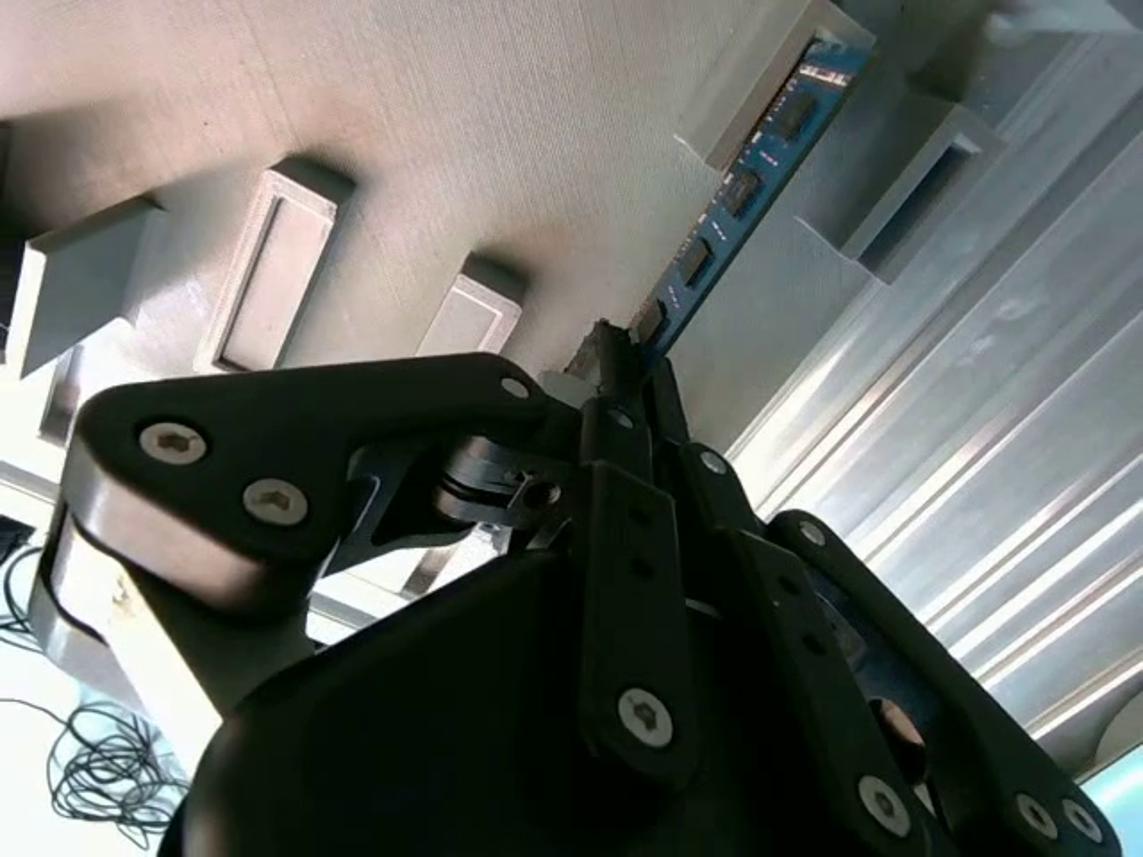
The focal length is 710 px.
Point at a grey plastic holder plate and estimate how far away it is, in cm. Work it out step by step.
Location: (299, 197)
Edges: (235, 259), (309, 288)
Span in the image = sqrt((309 - 235)^2 + (288 - 259)^2) = 79 px
True span: about 1.8 cm
Distance = focal length * true span / span in the image = 710 * 1.8 / 79 = 16.2 cm
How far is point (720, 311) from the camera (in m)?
0.182
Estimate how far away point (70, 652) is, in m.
0.087
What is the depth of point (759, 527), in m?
0.119
